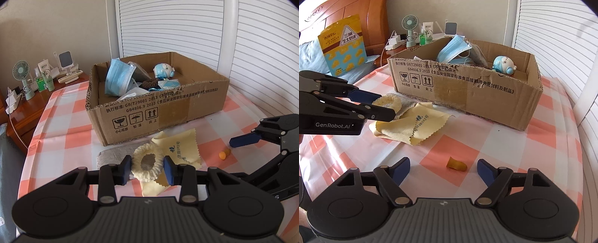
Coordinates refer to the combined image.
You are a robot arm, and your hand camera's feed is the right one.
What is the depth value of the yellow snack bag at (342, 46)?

Around 49.3 centimeters.

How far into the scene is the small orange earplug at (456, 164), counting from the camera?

Around 15.8 centimeters.

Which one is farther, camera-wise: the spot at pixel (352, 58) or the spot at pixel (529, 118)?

The spot at pixel (352, 58).

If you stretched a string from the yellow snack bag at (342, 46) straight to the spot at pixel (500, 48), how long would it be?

Around 74.0 centimeters.

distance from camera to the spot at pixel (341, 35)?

Around 45.0 centimeters.

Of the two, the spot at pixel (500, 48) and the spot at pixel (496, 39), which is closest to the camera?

The spot at pixel (500, 48).

